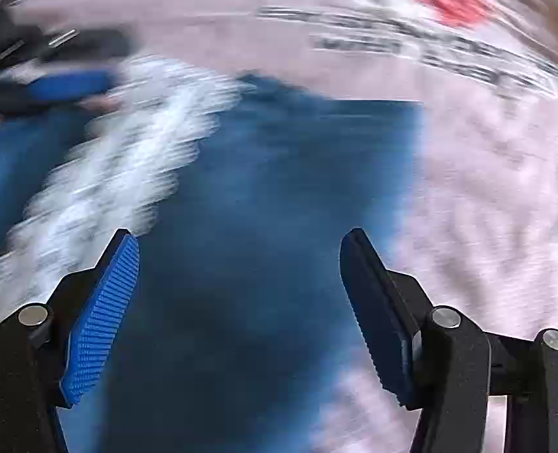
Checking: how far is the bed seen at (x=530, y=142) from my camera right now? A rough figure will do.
I'd say 8 in.
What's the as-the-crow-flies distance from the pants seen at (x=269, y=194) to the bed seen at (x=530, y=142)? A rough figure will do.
Just about 6 in.
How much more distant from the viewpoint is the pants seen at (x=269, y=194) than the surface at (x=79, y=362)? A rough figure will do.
The pants seen at (x=269, y=194) sits 4 in further back.
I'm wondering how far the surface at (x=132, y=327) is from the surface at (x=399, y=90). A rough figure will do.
The distance is about 8 in.
